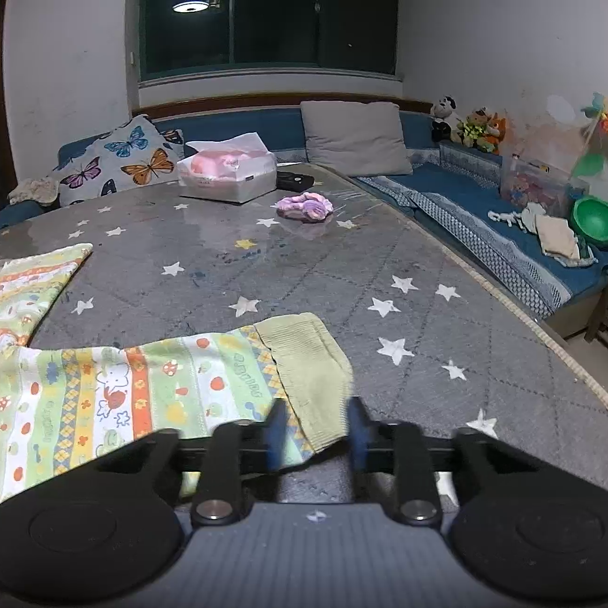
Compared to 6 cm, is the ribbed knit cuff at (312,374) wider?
No.
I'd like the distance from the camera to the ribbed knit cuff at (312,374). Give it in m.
Approximately 0.188 m.
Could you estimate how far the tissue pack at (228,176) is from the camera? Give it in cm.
Approximately 40.7 cm.
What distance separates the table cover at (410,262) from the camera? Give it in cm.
Approximately 30.9 cm.
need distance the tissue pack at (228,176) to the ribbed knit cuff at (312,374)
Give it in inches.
Approximately 12.9 in.
